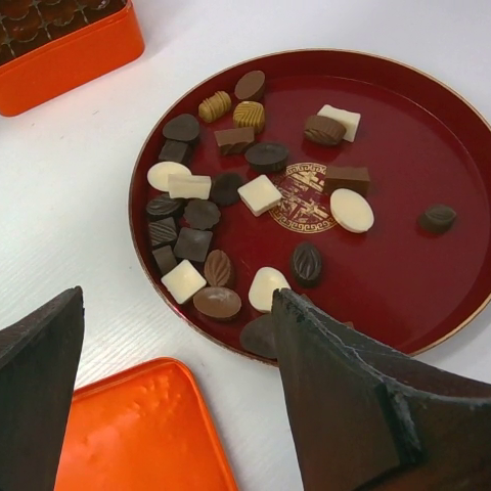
Out of the orange box located at 46,45 and the orange lid located at 142,444, which is farther from where the gripper's fingertips are?
The orange box.
With the chocolate located at 265,155 as the reference, is the orange box located at 46,45 down or up on screen?
Up.
To get the red plate located at 410,281 to the orange lid located at 142,444, which way does it have to go in the frame: down or up?
Down.
Relative to the red plate located at 410,281, tell me if the orange lid located at 142,444 is right or left in the image.
Left.
